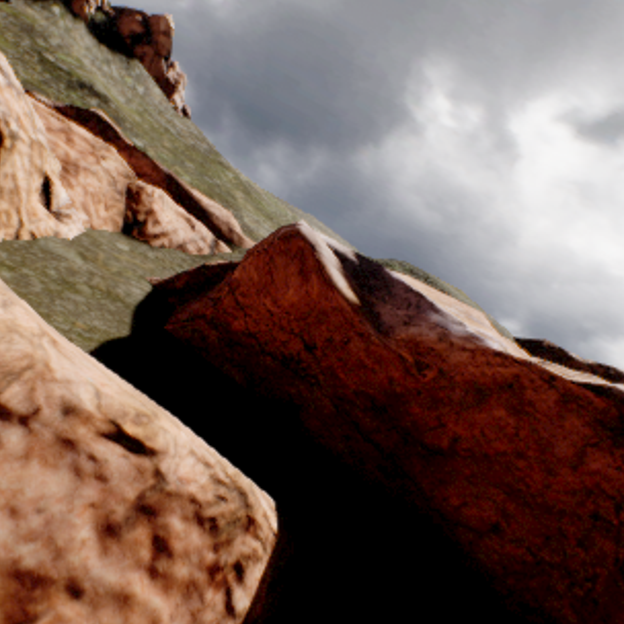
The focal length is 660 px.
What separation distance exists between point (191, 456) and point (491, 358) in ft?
27.2

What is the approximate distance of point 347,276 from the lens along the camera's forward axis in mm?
19856

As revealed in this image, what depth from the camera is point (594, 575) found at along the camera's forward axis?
1636 centimetres

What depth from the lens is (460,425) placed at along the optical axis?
56.8 ft

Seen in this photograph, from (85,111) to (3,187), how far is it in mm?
18149

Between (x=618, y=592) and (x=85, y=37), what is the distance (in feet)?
217

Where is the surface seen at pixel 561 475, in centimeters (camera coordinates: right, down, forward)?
(599, 394, 1631)

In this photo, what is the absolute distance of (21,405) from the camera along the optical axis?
972cm

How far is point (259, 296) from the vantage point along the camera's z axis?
20.4 metres

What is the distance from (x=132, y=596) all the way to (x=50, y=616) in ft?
4.26

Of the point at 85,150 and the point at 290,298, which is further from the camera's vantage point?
the point at 85,150

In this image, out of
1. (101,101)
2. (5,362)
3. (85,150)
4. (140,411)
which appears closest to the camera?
(5,362)

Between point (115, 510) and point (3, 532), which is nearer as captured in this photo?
point (3, 532)

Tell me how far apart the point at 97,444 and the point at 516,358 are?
1036 cm

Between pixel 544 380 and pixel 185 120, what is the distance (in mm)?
63537

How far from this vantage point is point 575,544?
16488 mm

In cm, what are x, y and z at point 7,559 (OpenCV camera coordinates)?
(-418, 337, 876)

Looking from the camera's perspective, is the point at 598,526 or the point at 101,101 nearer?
the point at 598,526

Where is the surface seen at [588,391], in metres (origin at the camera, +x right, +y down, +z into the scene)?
(6.34, 1.82, 15.61)

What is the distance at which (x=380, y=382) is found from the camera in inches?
716

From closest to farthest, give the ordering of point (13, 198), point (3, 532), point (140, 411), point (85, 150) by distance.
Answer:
point (3, 532) → point (140, 411) → point (13, 198) → point (85, 150)

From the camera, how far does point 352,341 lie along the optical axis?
18693mm

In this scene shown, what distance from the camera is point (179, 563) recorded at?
10594mm
